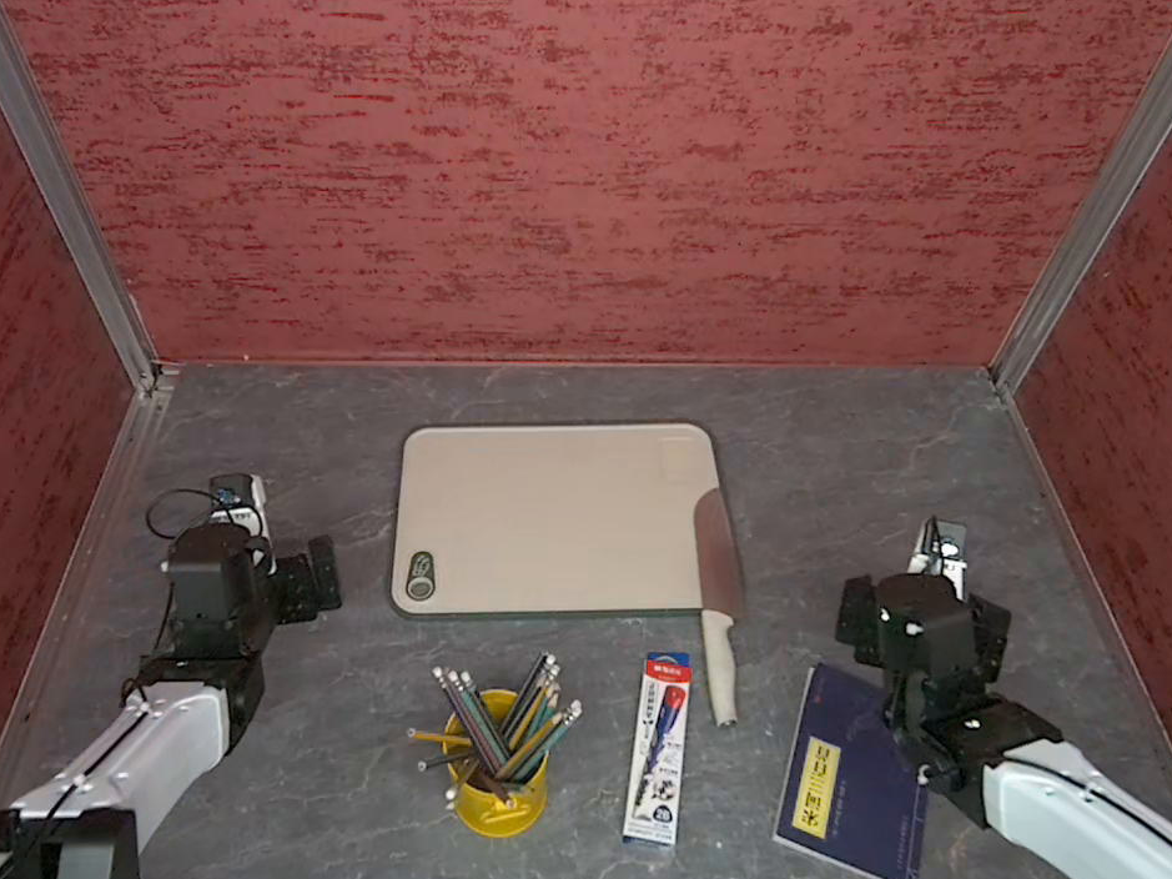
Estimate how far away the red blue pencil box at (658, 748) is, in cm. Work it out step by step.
Real size ≈ 19.1 cm
Opposite edges: (648, 844), (669, 651)
Apparent size = √((669 − 648)² + (844 − 651)²) = 194 px
Focal length ≈ 900 px
Depth = focal length × real size / apparent size = 900 × 19.1 / 194 = 88.6 cm
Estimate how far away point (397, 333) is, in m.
1.24
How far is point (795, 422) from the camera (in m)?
1.18
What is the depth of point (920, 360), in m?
1.27
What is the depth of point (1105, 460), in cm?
107.2
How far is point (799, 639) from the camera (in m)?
0.98
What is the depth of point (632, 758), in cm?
88.2
